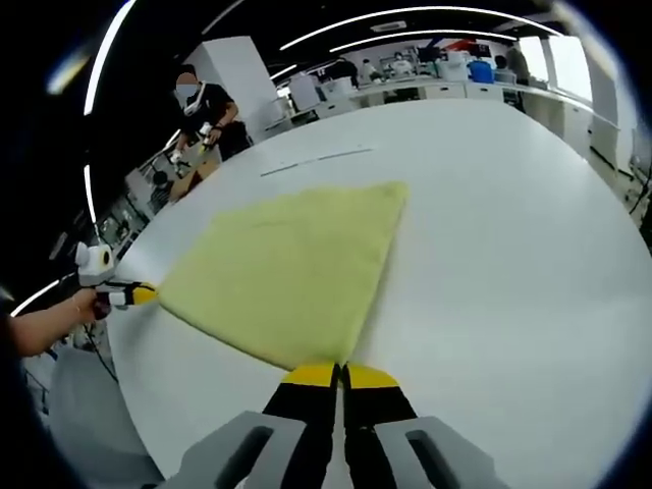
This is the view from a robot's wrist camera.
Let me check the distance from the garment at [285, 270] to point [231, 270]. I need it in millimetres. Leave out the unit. 88
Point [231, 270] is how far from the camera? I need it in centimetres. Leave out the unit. 24.1
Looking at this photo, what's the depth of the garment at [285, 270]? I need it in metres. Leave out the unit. 0.202
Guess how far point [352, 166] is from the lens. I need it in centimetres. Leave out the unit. 33.3
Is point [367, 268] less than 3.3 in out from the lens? no
